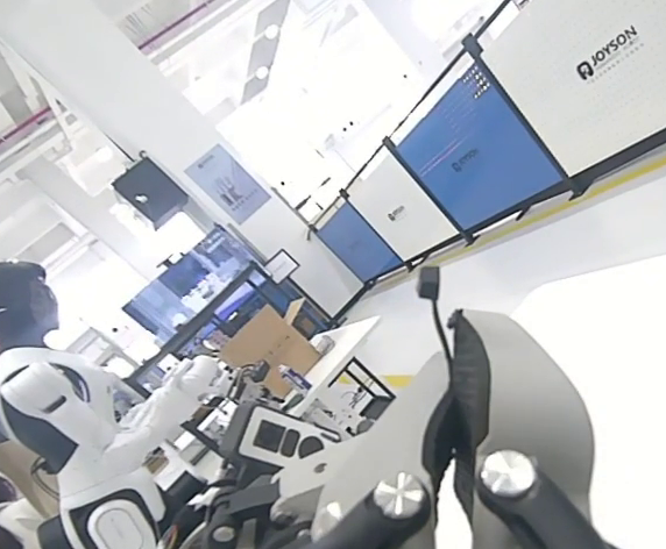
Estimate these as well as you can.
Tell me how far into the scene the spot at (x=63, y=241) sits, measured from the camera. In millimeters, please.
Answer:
6518 mm from the camera.
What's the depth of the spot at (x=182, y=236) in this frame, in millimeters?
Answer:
I'd estimate 5120 mm.
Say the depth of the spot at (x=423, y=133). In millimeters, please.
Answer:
Somewhere near 3757 mm.
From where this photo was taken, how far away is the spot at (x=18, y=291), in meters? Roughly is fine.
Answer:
Somewhere near 1.80 m.
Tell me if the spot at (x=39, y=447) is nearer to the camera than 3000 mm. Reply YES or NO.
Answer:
YES
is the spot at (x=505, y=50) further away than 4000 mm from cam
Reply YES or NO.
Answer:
NO
